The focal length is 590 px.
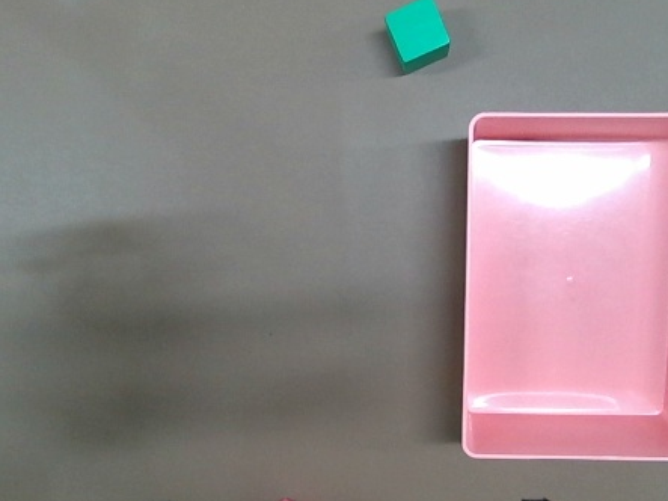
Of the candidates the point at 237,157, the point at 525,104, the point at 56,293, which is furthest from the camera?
the point at 56,293

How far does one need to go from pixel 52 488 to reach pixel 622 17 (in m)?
0.837

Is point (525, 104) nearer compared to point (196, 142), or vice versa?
point (525, 104)

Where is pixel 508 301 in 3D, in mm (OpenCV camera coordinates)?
(191, 55, 620)

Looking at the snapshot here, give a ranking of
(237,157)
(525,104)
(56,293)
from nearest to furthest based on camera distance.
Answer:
(525,104), (237,157), (56,293)

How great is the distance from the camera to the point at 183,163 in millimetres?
665

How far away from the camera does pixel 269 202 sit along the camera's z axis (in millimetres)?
654

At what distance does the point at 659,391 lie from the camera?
1.973 ft

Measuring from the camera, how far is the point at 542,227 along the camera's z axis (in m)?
0.610

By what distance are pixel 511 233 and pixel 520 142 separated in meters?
0.095

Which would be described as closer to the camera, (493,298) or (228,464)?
(493,298)

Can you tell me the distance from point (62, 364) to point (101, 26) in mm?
381

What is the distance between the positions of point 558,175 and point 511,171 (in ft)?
0.162

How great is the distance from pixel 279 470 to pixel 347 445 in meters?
0.087

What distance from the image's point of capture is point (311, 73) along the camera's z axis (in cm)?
63.8

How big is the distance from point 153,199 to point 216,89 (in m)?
0.139

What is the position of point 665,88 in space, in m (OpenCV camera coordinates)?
(0.342, -0.168, 0.584)

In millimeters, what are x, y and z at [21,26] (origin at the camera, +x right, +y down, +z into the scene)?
(-335, -240, 681)

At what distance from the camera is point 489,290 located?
0.622 meters

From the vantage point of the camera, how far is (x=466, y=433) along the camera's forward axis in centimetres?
54.4

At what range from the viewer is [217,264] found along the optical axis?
2.189 feet

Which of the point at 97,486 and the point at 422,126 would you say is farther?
the point at 97,486

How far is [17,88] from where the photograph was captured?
687 millimetres
